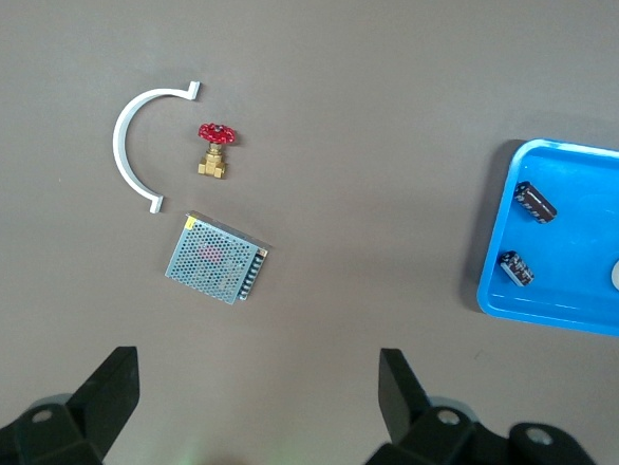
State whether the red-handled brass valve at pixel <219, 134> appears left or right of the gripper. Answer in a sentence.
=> In the photo, the red-handled brass valve at pixel <219, 134> is found to the left of the gripper.
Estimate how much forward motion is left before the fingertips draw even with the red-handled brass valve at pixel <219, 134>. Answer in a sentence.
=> The gripper's remaining advance to be level with the red-handled brass valve at pixel <219, 134> is 40.8 centimeters.
